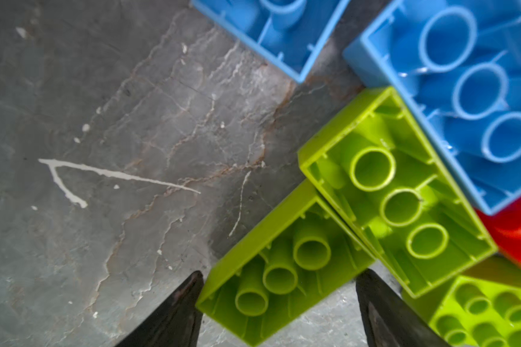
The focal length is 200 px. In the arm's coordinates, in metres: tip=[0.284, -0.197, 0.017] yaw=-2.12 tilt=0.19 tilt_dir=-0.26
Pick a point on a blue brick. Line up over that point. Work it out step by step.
Blue brick: pixel (474, 93)
Where the gripper would land: (281, 286)
Gap right in the picture ~ 0.054 m
Gap up in the picture ~ 0.079 m
Picture right, in the arm's axes = (cos(yaw), sin(yaw)) = (cos(-2.12), sin(-2.12)) = (-0.522, -0.853)
Picture up, in the arm's axes = (-sin(yaw), cos(yaw)) = (0.853, -0.522)
Move = gap right * picture right + gap up * picture up = 0.054 * (-0.522, -0.853) + 0.079 * (0.853, -0.522) = (0.039, -0.087) m
New position = tip + move = (0.284, -0.197) + (0.039, -0.087) = (0.323, -0.284) m
Distance to move = sqrt(0.039**2 + (-0.087)**2) = 0.095 m
Already lined up (within 0.02 m)? 0.095 >= 0.02, so no
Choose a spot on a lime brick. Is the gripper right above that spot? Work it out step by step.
Lime brick: pixel (285, 272)
Where the gripper would land: (281, 286)
Gap right in the picture ~ 0.002 m
Gap up in the picture ~ 0.018 m
Picture right, in the arm's axes = (cos(yaw), sin(yaw)) = (cos(-2.12), sin(-2.12)) = (-0.522, -0.853)
Picture up, in the arm's axes = (-sin(yaw), cos(yaw)) = (0.853, -0.522)
Move = gap right * picture right + gap up * picture up = 0.002 * (-0.522, -0.853) + 0.018 * (0.853, -0.522) = (0.014, -0.011) m
New position = tip + move = (0.284, -0.197) + (0.014, -0.011) = (0.298, -0.208) m
Distance to move = sqrt(0.014**2 + (-0.011)**2) = 0.018 m
Lined up (within 0.02 m)? 0.018 < 0.02, so yes
